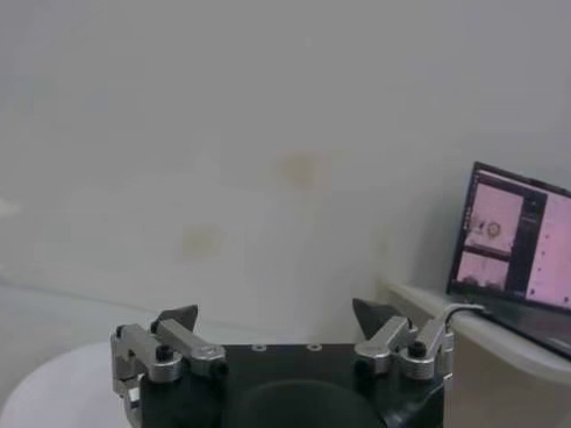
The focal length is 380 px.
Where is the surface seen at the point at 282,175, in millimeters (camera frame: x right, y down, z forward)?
(-8, -72, 720)

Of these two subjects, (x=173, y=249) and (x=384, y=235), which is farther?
(x=384, y=235)

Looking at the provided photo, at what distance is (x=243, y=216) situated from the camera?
711mm

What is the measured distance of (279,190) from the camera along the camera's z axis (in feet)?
2.37

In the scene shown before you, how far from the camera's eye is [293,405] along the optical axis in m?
0.13

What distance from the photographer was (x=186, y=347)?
0.15 m

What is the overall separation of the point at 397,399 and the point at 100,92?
2.228ft

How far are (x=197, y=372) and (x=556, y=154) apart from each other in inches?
37.56

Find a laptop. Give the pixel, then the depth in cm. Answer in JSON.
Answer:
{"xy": [534, 240], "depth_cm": 78.0}

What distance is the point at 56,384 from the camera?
38.5cm

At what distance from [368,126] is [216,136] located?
0.29m

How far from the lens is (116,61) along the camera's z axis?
64.8cm

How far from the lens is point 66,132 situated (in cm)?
63.4

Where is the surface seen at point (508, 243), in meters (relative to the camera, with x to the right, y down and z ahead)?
(0.429, 0.058, 0.763)

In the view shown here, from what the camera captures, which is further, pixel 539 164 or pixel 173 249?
pixel 539 164

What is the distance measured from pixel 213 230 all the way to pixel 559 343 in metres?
0.55

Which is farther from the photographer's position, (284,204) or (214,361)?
(284,204)

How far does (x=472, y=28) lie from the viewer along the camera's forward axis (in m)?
0.78
